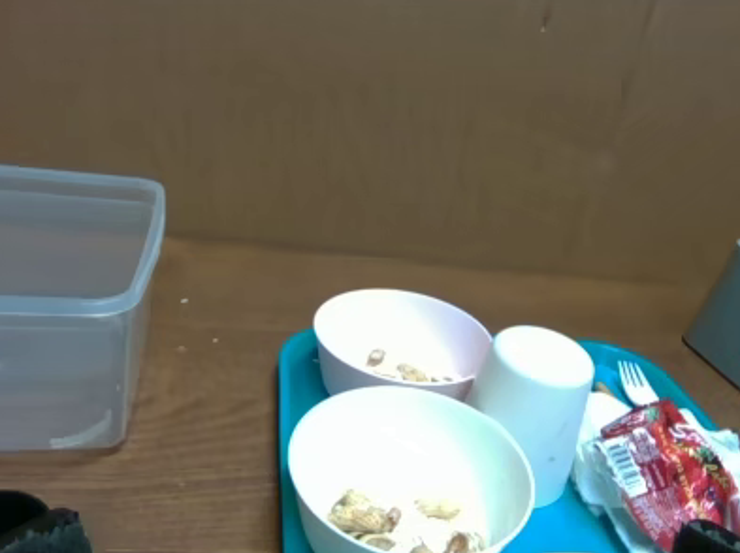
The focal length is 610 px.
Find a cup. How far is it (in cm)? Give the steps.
Position in the image: (533, 382)
Endpoints: (466, 399), (579, 427)
Size in pixels = √((579 - 466)² + (427 - 399)²) = 116 px
Actual size ≈ 6.2 cm
Distance from the camera = focal length × actual size / size in pixels = 610 × 6.2 / 116 = 32.6 cm
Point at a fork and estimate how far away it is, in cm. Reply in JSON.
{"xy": [637, 390], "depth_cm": 46.4}
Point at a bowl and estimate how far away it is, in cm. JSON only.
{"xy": [390, 441], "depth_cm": 32.9}
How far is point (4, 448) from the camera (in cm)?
32.2
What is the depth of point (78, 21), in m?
0.482
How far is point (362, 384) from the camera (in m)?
0.357
